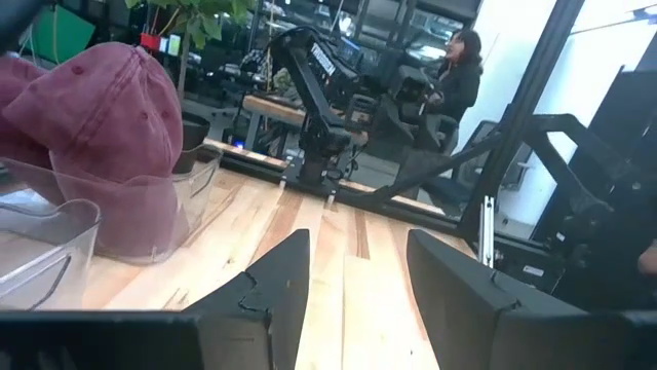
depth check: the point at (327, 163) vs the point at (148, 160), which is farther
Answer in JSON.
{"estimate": "point at (327, 163)"}
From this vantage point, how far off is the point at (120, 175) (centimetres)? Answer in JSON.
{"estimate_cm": 33.3}
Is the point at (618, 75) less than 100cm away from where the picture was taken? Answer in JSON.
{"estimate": false}
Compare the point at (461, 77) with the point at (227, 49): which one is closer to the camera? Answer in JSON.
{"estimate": "point at (461, 77)"}
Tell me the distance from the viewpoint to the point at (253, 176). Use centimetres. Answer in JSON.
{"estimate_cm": 71.8}
